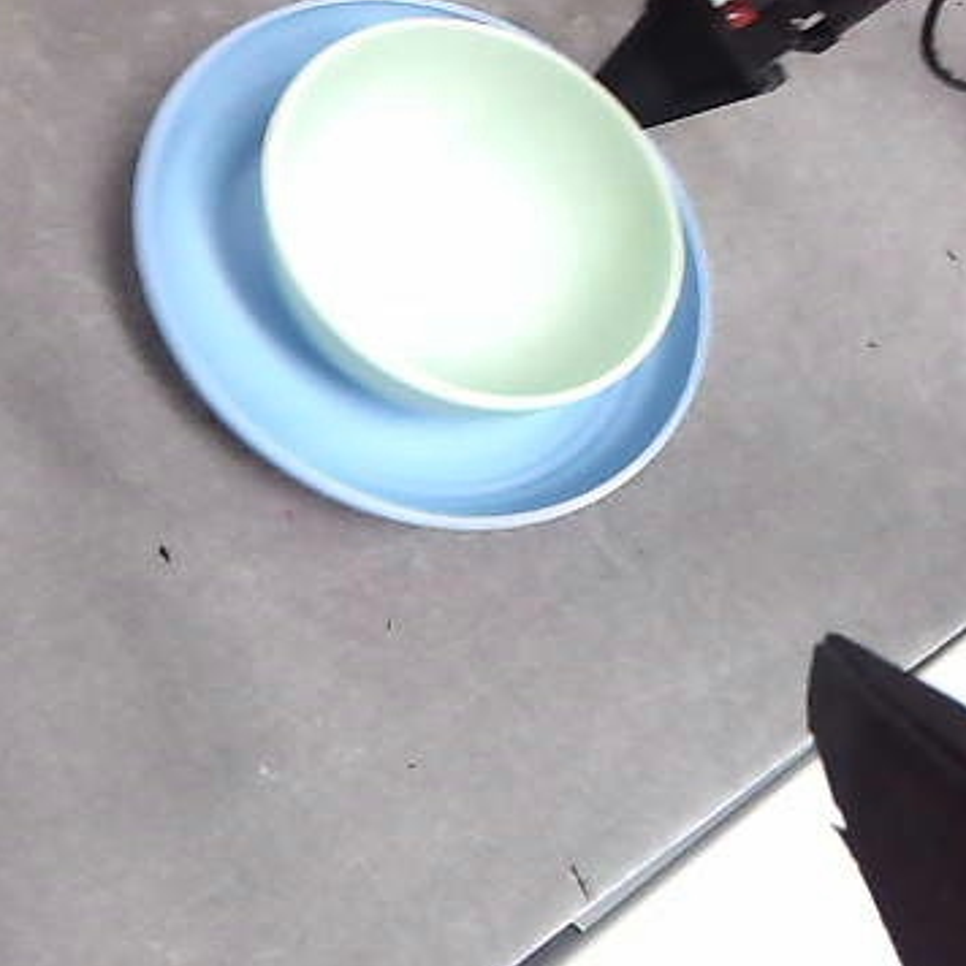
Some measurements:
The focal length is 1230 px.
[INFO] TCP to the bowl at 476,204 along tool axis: 33.8 centimeters
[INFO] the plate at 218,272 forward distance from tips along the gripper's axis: 28.6 centimeters
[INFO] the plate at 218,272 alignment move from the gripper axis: left by 4.8 centimeters and down by 3.7 centimeters
